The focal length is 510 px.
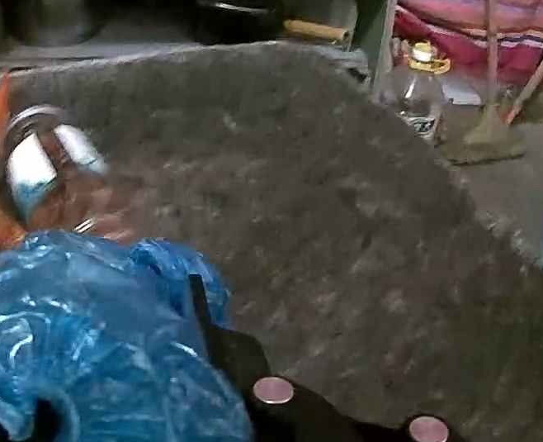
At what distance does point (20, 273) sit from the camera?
3.09 inches

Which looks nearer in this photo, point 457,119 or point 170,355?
point 170,355

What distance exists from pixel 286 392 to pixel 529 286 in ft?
0.941

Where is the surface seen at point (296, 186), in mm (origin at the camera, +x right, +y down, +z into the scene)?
(18, -24, 365)

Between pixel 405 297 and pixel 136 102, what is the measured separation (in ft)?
0.912

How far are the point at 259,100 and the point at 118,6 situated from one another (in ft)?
2.219

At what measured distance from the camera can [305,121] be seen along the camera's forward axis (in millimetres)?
432

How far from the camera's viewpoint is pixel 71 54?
821mm

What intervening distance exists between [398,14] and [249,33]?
0.647 metres

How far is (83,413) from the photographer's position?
0.217ft

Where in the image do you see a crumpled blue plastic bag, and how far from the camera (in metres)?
(94, 361), 0.070 metres

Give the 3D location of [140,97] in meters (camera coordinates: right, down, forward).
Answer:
(-0.114, -0.109, 0.430)

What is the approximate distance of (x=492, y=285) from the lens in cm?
31.2

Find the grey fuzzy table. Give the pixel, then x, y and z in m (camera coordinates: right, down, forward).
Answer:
[351, 238], at (0.052, 0.012, 0.332)

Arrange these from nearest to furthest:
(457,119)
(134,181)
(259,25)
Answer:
1. (134,181)
2. (259,25)
3. (457,119)

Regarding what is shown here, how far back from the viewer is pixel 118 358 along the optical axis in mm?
71

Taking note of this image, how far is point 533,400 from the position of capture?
24.8 cm

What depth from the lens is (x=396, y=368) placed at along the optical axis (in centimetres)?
26.1

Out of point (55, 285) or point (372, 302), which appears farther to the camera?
point (372, 302)
